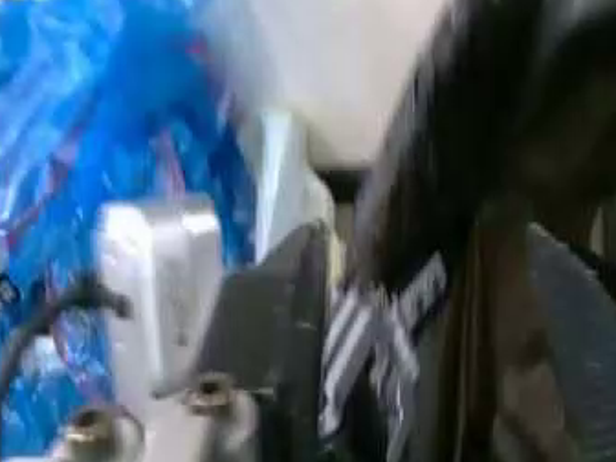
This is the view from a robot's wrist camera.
If you measured from the camera, would the surface at (250, 81) or the surface at (118, 231) be closer?
A: the surface at (118, 231) B: the surface at (250, 81)
-> A
What is the distance between the camera and the surface at (55, 226)?
A: 599 mm B: 994 mm C: 1649 mm
-> A
what depth is the surface at (26, 211) at
A: 280 mm B: 583 mm
-> B
